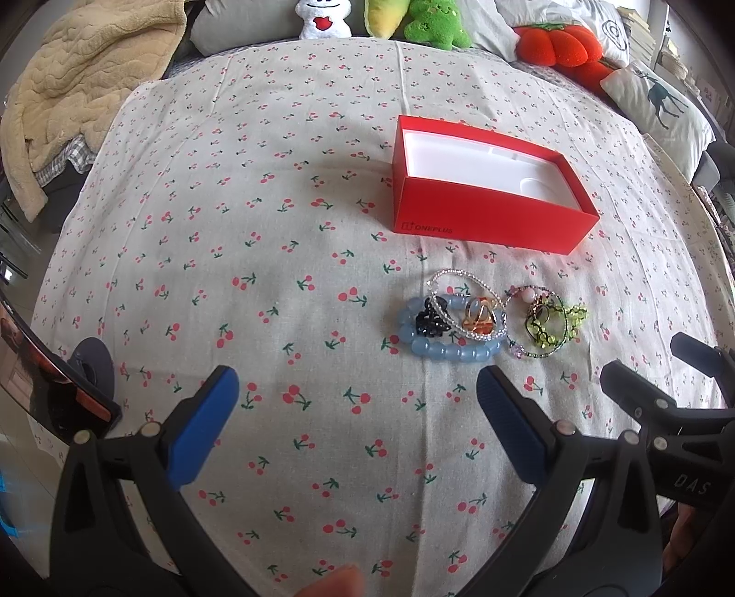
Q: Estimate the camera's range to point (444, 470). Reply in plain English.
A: About 5.1 inches from the camera.
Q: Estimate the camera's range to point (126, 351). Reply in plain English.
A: About 6.7 inches from the camera.
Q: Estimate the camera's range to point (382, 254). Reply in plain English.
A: About 7.9 inches from the camera.
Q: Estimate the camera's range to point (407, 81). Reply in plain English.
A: About 13.1 inches from the camera.
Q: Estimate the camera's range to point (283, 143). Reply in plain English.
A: About 10.6 inches from the camera.
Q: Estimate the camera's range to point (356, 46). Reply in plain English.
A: About 13.6 inches from the camera.
